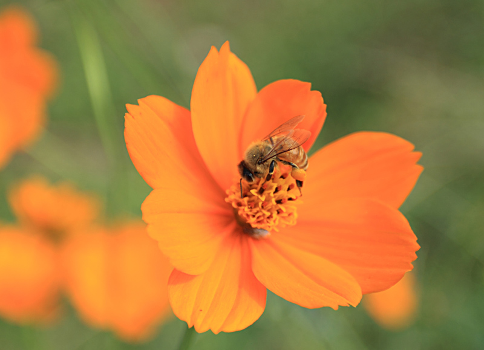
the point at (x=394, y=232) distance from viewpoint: 9.3 cm.
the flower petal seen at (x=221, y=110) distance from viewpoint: 9.6 cm.
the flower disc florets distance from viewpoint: 9.8 cm.
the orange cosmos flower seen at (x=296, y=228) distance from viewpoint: 10.2 cm.
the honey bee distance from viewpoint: 9.8 cm.
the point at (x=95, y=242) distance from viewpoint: 12.6 cm.
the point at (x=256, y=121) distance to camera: 10.0 cm.
